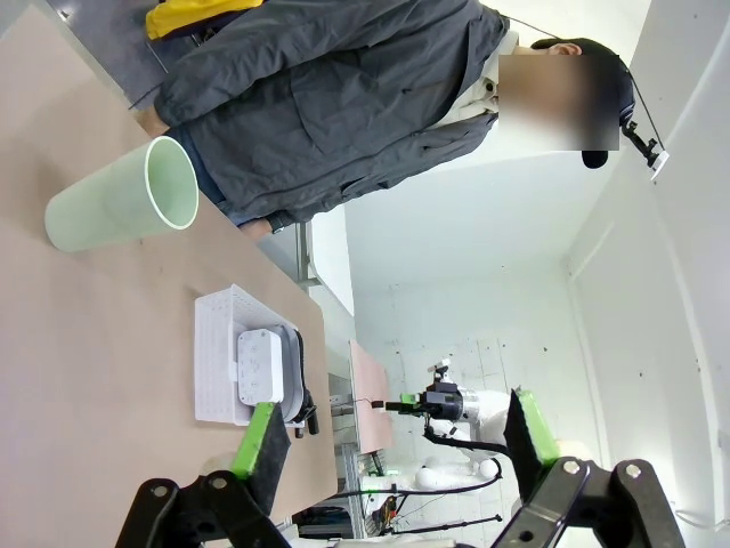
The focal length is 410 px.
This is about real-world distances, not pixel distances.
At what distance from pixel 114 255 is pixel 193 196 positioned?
0.534 ft

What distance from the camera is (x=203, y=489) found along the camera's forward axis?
0.312 feet

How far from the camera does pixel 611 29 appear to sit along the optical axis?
191.4 cm

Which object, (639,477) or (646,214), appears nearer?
(639,477)

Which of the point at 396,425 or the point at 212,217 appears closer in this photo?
the point at 212,217

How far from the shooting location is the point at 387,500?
213.3 centimetres

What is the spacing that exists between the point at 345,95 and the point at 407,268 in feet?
10.811

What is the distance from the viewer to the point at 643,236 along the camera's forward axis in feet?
7.878

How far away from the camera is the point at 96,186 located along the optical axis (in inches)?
11.96

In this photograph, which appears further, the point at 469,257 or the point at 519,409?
the point at 469,257

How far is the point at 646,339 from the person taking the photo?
8.106 feet

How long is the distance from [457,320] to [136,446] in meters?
3.535

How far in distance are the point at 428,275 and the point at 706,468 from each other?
9.842 ft

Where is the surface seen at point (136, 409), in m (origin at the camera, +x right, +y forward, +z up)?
(-0.290, 0.433, -0.140)

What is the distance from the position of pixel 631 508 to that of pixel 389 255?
368.3cm

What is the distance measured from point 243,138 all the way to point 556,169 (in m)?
2.709

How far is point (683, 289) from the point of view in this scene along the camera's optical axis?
1.956 meters

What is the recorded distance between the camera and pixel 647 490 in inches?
3.14

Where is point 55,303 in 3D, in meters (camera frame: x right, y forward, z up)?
(-0.324, 0.332, -0.009)

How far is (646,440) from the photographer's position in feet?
7.902

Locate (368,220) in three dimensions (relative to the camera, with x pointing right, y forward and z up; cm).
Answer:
(-3.8, 331.1, 59.7)

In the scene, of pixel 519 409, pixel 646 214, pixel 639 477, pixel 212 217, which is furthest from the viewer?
pixel 646 214

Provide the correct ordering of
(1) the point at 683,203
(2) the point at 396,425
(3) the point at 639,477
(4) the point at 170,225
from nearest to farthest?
(3) the point at 639,477, (4) the point at 170,225, (1) the point at 683,203, (2) the point at 396,425
